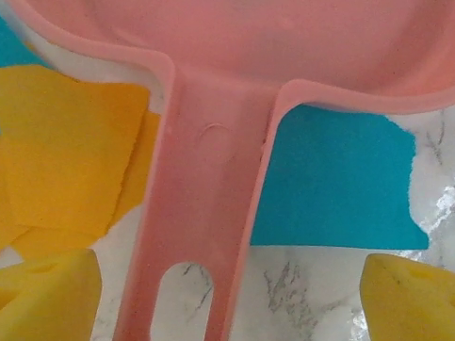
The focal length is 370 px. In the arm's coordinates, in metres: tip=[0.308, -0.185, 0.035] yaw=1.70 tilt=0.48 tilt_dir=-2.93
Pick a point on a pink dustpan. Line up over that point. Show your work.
Pink dustpan: at (257, 17)
Where the gripper would land: (231, 271)
Gap right in the picture ≈ 0.006 m
Gap up in the picture ≈ 0.073 m
Picture right, in the arm's axes = (cos(yaw), sin(yaw)) = (cos(1.70), sin(1.70)) = (-0.129, 0.992)
Picture up, in the arm's axes = (-sin(yaw), cos(yaw)) = (-0.992, -0.129)
Move = gap right × picture right + gap up × picture up = 0.006 × (-0.129, 0.992) + 0.073 × (-0.992, -0.129) = (-0.073, -0.003) m
Target = tip + move = (0.308, -0.185) + (-0.073, -0.003) = (0.235, -0.188) m
Length of the move = √((-0.073)² + (-0.003)²) = 0.073 m
Lined up to begin with (within 0.02 m)? 0.073 ≥ 0.02, so no
